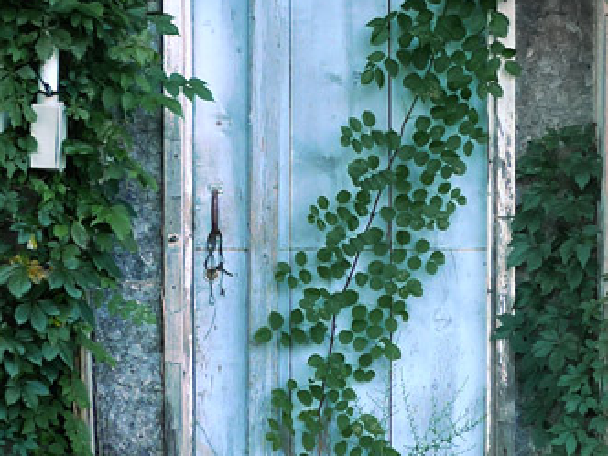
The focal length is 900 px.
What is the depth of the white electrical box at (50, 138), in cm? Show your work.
Endpoints: (49, 97), (47, 171)
Physical size ~ 22.5 cm
Size in the image = sqrt((49 - 47)**2 + (171 - 97)**2) = 74 px
Depth = focal length * physical size / size in the image = 900 * 22.5 / 74 = 273.6 cm
